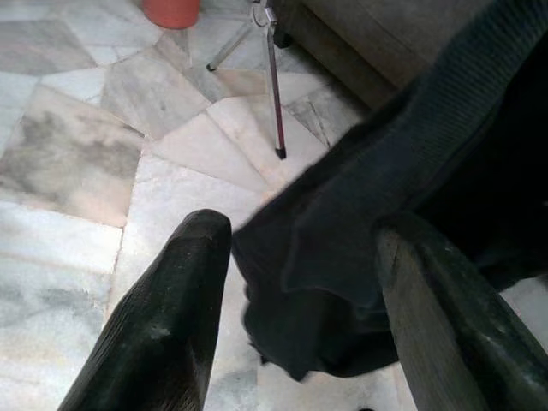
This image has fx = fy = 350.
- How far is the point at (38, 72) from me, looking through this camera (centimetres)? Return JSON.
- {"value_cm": 98.4}
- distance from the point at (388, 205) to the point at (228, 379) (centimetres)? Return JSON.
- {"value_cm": 72.6}
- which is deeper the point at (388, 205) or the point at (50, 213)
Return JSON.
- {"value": "point at (50, 213)"}
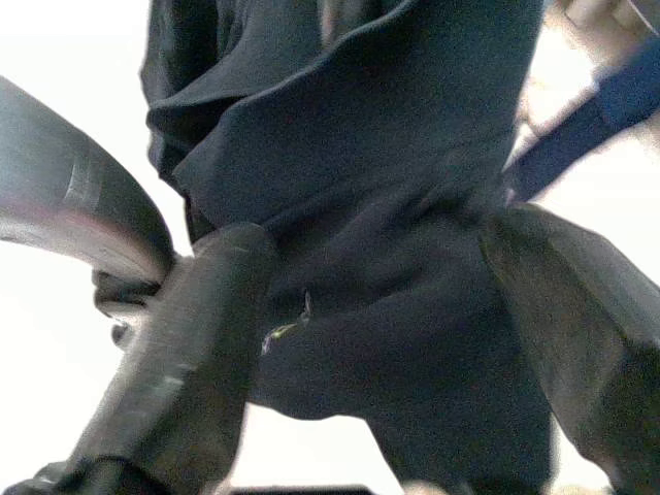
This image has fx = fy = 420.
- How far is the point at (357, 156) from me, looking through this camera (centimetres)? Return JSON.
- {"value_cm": 11.2}
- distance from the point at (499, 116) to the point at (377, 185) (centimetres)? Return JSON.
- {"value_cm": 3.6}
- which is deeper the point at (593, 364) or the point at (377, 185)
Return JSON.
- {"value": "point at (377, 185)"}
